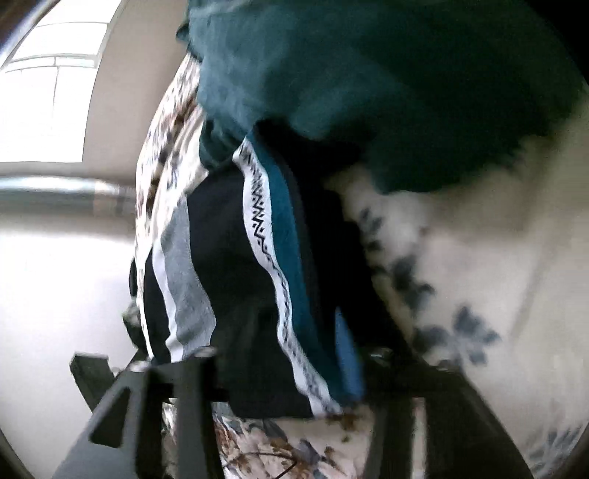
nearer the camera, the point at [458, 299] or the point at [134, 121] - the point at [458, 299]
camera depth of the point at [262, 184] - 3.6 inches
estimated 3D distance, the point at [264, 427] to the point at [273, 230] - 10.9 inches
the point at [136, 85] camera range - 31.6 inches
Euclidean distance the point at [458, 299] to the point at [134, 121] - 67.0 inches
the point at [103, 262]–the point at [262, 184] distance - 82.8 inches
